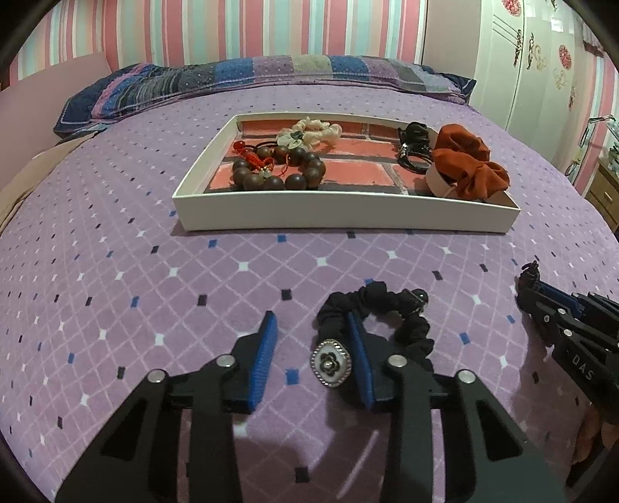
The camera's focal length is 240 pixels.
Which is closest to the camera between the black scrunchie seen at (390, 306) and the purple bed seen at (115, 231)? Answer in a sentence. Measured from the camera, the closer of the black scrunchie seen at (390, 306) and the purple bed seen at (115, 231) is the black scrunchie.
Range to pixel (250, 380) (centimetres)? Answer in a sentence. The range from the camera to pixel (250, 380) is 6.9 centimetres.
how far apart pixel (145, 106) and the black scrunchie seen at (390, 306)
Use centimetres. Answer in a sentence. The Euclidean distance from pixel (145, 106) to the black scrunchie seen at (390, 306) measures 112.4 centimetres.
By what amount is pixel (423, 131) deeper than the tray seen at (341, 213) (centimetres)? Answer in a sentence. Measured from the camera, pixel (423, 131) sits behind the tray seen at (341, 213) by 10.9 centimetres.
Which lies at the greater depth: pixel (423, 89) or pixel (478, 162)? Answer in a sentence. Of pixel (423, 89) and pixel (478, 162), the more distant from the viewpoint is pixel (423, 89).
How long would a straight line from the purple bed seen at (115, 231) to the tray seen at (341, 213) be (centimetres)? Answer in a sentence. The vector from the purple bed seen at (115, 231) to the tray seen at (341, 213) has a length of 21.3 centimetres.
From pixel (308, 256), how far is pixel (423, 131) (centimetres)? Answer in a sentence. The real-world distance between pixel (308, 256) and pixel (423, 131) is approximately 26.5 centimetres.
